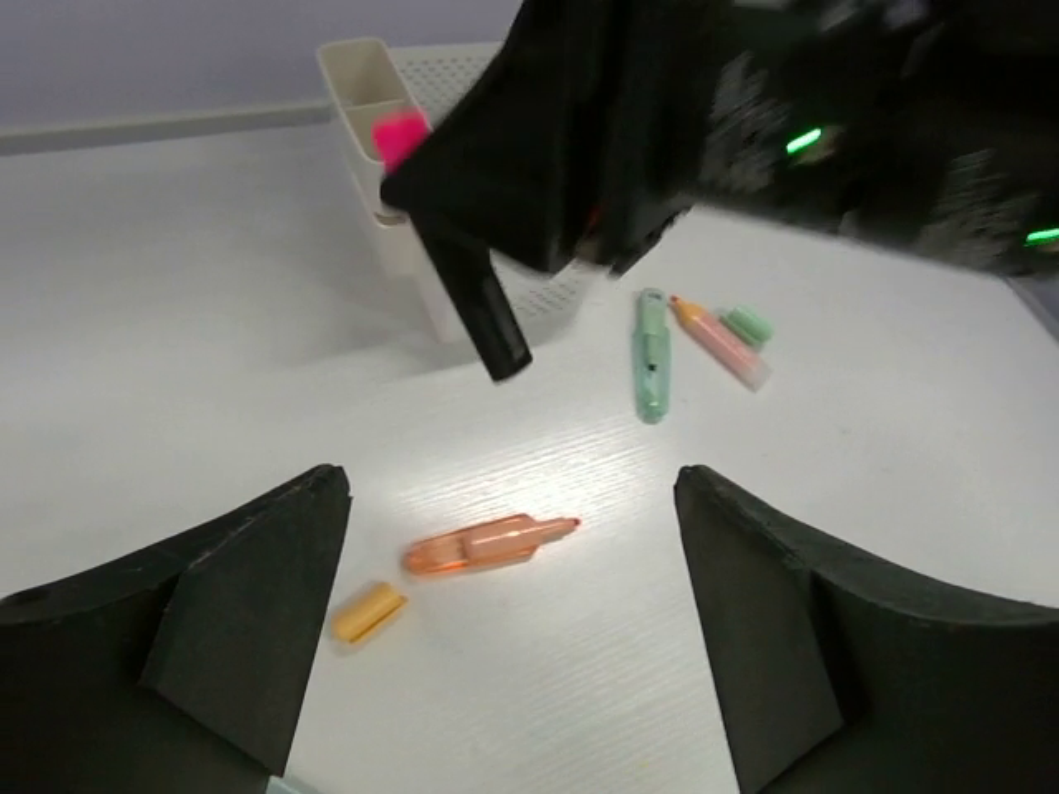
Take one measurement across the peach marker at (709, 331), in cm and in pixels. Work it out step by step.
Real span ≈ 10.3 cm
Opposite edges: (671, 298), (765, 381)
Span in the image = √((765 - 671)² + (381 - 298)²) = 125 px
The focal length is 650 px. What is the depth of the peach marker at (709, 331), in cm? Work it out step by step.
Distance from the camera = focal length × real span / span in the image = 650 × 10.3 / 125 = 53.6 cm
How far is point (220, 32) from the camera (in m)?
0.51
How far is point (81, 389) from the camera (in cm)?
40.2
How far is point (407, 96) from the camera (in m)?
0.40
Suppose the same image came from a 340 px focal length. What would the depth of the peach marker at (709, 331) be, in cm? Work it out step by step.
Distance from the camera = focal length × real span / span in the image = 340 × 10.3 / 125 = 28.0 cm
